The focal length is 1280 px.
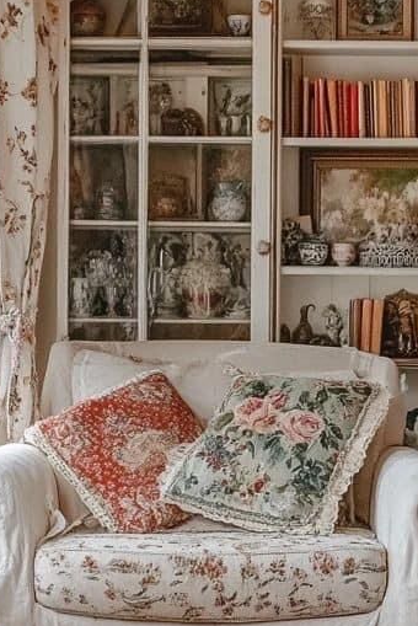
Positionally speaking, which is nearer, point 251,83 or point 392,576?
point 392,576

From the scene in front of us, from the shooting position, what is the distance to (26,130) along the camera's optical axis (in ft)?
12.8

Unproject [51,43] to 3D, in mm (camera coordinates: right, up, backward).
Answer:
(-507, 866, -4137)

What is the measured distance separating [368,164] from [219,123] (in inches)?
21.6

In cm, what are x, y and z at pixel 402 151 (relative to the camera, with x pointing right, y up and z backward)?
(66, 55, -435)

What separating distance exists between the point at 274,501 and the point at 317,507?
0.11m

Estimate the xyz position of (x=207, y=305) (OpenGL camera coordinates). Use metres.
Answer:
(-0.01, 0.02, -4.21)

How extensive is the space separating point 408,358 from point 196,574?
1.49 metres

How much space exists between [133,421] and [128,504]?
0.26 m

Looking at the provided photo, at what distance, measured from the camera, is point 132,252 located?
13.9 feet

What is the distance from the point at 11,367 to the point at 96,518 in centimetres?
63

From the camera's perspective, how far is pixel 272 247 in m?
4.19

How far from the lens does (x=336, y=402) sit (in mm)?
3478

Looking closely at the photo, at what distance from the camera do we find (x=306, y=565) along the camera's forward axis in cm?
307

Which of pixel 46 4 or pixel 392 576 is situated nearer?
pixel 392 576

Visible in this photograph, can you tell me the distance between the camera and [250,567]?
306 centimetres

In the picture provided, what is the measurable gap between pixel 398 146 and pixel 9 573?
1999 millimetres

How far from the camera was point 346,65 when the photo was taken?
4.42 m

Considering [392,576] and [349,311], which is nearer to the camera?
[392,576]

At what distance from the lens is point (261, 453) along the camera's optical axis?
3.40 metres

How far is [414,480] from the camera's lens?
3169mm
